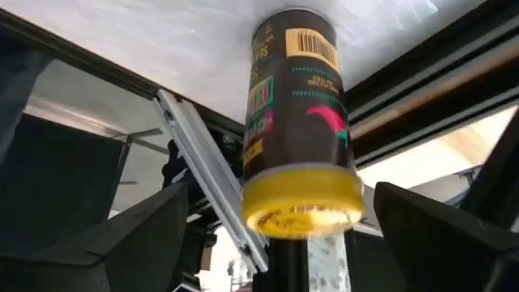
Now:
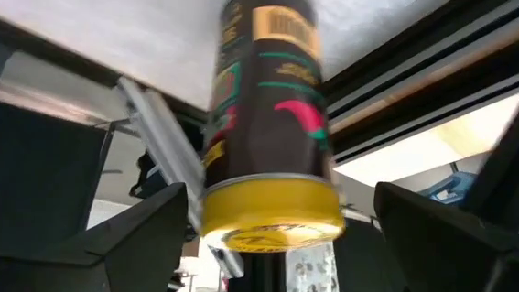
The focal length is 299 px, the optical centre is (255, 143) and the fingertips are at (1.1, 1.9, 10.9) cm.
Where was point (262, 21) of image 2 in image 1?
[291, 41]
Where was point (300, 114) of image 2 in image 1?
[327, 117]
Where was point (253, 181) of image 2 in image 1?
[288, 171]
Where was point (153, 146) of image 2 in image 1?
[187, 150]
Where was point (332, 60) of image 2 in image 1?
[351, 74]
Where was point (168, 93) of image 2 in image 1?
[200, 104]
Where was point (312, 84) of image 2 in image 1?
[335, 94]
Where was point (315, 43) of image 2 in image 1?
[336, 59]
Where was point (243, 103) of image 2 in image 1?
[277, 109]
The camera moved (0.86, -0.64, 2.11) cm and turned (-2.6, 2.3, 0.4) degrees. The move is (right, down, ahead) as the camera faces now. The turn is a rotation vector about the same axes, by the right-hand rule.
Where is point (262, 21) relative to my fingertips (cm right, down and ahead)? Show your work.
Same point in image 1: (291, 41)
Lens distortion: small
With the camera's turn undone = (291, 41) rotated by (2.6, -2.3, -0.4) degrees = (279, 26)
Shift in x = 279 − 262 = 17 px
Pixels from centre = 279 − 255 = 24 px
Depth = (focal length × move right − pixels from centre × move ahead) ÷ shift = (299 × 0.86 − 24 × 2.11) ÷ 17 = (257.14 − 50.64) ÷ 17 = 206.5 ÷ 17 = 12.1 cm
Right of the camera = (x − centre x) × depth ÷ focal length = (262 − 255) × 12.1 ÷ 299 = 0.3 cm
Down from the camera = (y − centre y) × depth ÷ focal length = (21 − 143) × 12.1 ÷ 299 = -4.9 cm
Offset = (right, down, depth) − fingertips = (0.3, -4.9, 12.1) − (1.1, 1.9, 10.9) = (-0.8, -6.8, 1.2) cm
Would closing now pinch that exact spot? no
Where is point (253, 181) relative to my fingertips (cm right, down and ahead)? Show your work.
Same point in image 1: (288, 171)
Lens distortion: small
With the camera's turn undone = (288, 171) rotated by (2.6, -2.3, -0.4) degrees = (276, 157)
Shift in y = 157 − 181 = -24 px
Pixels from centre = 157 − 143 = 14 px
Depth = (focal length × move down − pixels from centre × move ahead) ÷ shift = (299 × (-0.64) − 14 × 2.11) ÷ (-24) = (-191.36 − 29.54) ÷ (-24) = -220.9 ÷ (-24) = 9.2 cm
Right of the camera = (x − centre x) × depth ÷ focal length = (253 − 255) × 9.2 ÷ 299 = -0.1 cm
Down from the camera = (y − centre y) × depth ÷ focal length = (181 − 143) × 9.2 ÷ 299 = 1.2 cm
Offset = (right, down, depth) − fingertips = (-0.1, 1.2, 9.2) − (1.1, 1.9, 10.9) = (-1.2, -0.7, -1.7) cm
Would closing now pinch that exact spot? maybe
